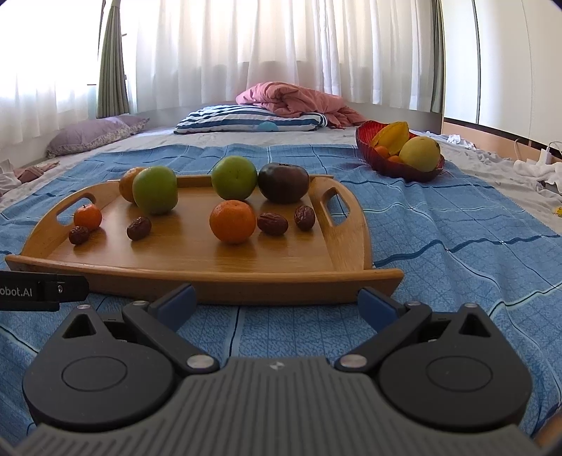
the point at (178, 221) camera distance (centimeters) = 28.1
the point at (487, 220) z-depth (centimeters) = 29.3
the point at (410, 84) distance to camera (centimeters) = 146.5
